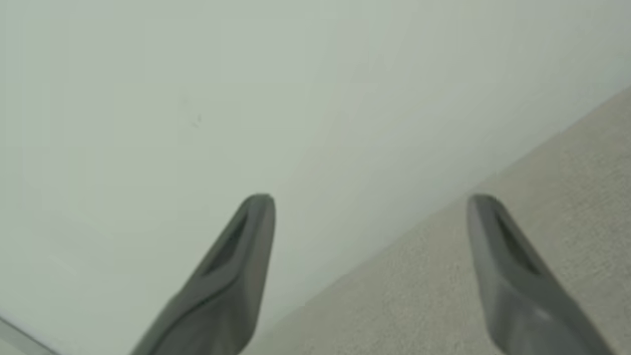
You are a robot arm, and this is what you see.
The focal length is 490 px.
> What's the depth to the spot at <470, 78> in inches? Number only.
22.6
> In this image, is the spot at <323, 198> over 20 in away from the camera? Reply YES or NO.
YES.
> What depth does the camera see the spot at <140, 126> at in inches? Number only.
28.9
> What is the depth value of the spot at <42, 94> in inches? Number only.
29.7
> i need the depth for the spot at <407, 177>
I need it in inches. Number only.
26.1
